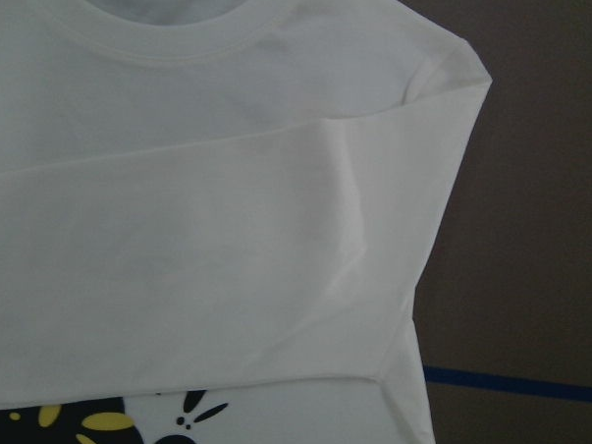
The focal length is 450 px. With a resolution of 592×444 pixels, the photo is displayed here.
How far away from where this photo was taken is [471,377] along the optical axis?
29.5cm

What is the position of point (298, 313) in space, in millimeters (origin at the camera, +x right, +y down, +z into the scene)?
(2, 57, 284)

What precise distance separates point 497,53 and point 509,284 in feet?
0.517

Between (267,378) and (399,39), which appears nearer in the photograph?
(267,378)

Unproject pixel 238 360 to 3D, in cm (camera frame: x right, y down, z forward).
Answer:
(-3.5, 8.4, 27.8)

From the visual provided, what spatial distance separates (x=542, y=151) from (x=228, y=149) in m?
0.213

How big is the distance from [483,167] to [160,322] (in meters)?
0.231

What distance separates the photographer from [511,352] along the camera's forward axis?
298mm

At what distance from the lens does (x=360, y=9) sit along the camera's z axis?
0.988 ft

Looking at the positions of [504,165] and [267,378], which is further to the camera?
[504,165]

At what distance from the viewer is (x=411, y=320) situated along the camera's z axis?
0.293 m

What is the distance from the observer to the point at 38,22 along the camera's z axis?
28.1 centimetres

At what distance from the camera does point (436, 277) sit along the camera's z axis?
0.296 metres

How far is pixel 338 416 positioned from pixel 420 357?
6.4cm

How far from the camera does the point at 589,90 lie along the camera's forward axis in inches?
12.33

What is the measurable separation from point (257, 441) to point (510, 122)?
0.265 meters

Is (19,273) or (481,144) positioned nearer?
(19,273)

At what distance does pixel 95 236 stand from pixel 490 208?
0.828 feet

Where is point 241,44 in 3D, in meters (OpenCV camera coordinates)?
(-0.035, -0.114, 0.292)

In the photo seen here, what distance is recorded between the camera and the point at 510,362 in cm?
29.8

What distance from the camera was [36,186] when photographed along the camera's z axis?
0.274m
